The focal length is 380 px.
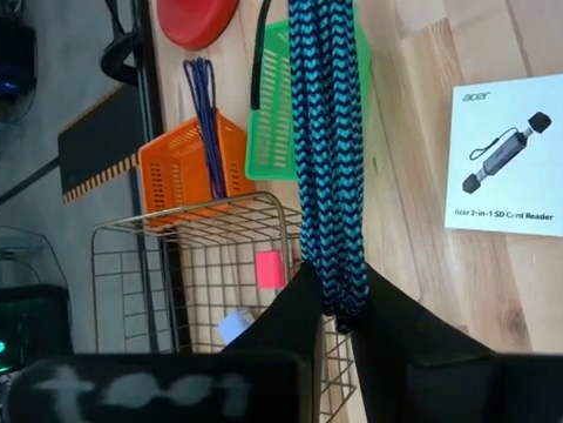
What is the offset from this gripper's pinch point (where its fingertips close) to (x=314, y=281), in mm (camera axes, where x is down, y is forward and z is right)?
(-3, -17, -9)

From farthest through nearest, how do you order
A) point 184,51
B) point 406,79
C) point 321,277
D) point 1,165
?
point 1,165, point 184,51, point 406,79, point 321,277

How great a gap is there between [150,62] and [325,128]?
1.907ft

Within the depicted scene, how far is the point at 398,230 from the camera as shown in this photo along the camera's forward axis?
345 millimetres

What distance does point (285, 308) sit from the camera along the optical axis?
0.08m

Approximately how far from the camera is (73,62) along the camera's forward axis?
2.67m

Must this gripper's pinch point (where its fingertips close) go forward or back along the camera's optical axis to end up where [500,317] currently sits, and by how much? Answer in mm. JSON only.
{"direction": "forward", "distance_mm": 181}

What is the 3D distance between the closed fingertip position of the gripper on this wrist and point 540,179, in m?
0.23

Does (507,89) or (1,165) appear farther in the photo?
(1,165)

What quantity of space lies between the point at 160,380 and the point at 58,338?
3022 mm

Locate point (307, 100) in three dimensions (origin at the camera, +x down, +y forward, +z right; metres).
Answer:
(-0.025, 0.085, 0.006)

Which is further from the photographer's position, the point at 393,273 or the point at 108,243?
the point at 108,243

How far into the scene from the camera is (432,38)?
330 millimetres

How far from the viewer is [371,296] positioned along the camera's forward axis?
84 mm

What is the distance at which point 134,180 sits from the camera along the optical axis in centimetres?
218.2

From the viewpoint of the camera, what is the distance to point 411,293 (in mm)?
335

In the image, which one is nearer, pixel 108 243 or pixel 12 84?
pixel 108 243

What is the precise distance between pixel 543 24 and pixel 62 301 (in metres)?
2.96

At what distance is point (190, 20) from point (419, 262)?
1.380ft

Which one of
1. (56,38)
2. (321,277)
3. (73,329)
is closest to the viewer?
(321,277)

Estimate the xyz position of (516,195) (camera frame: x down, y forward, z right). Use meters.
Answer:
(-0.012, 0.271, 0.175)

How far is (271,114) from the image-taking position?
0.40 metres

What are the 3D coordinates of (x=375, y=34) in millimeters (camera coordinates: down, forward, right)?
(-172, 365, 92)

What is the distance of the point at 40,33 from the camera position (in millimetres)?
3021

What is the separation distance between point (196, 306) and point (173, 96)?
0.30 metres

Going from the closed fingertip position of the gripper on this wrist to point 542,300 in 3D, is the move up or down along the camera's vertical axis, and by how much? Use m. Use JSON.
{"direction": "down", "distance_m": 0.047}

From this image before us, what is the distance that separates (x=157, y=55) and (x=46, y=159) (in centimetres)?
278.5
